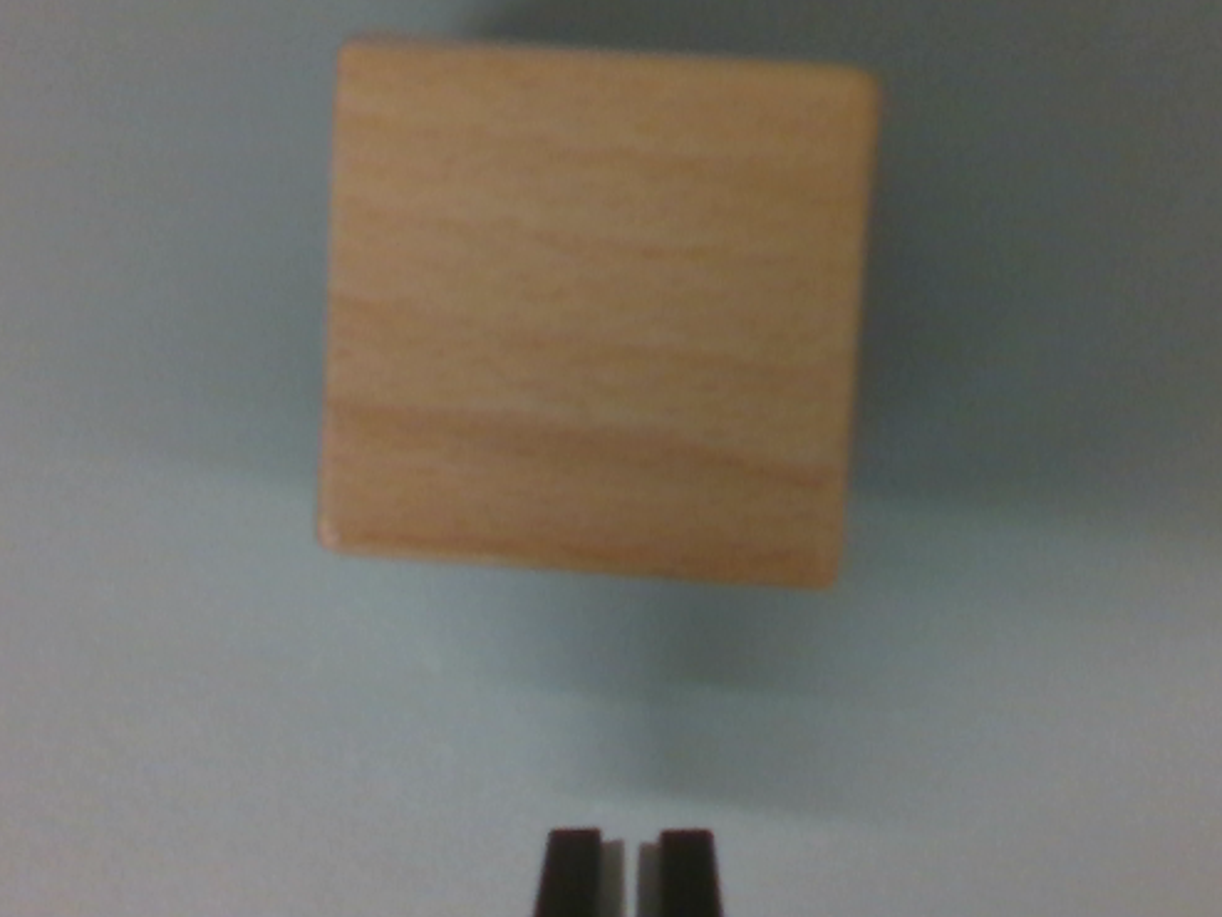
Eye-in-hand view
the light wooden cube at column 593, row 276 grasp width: 0.044 metres.
